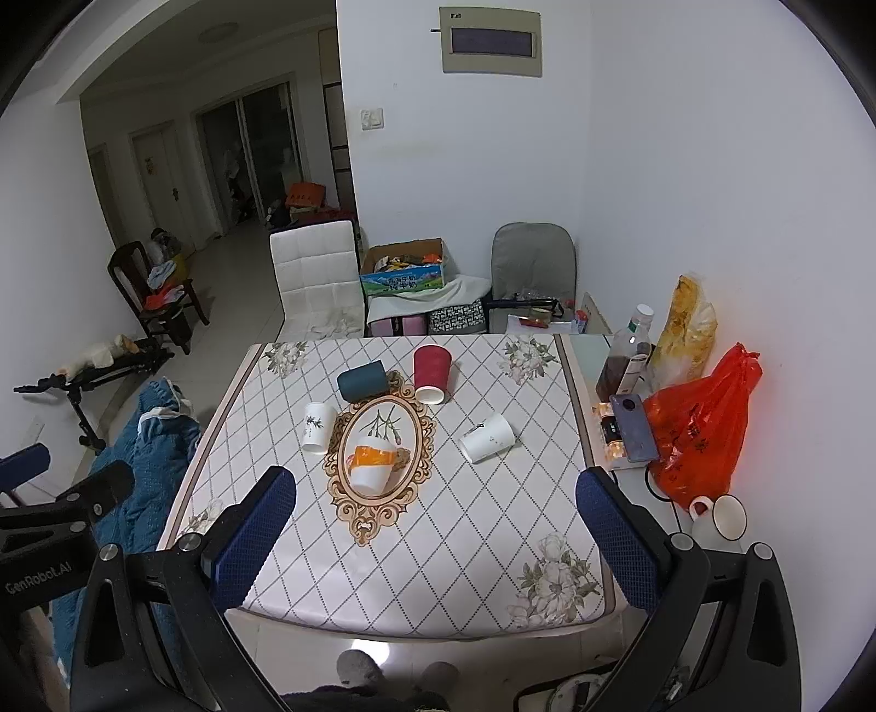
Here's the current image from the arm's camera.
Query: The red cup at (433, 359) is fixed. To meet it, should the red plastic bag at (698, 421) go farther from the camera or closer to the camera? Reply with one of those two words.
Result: farther
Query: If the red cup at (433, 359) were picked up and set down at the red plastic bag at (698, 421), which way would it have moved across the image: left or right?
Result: right
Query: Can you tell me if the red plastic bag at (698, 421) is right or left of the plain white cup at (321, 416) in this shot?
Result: right
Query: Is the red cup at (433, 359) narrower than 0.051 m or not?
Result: no
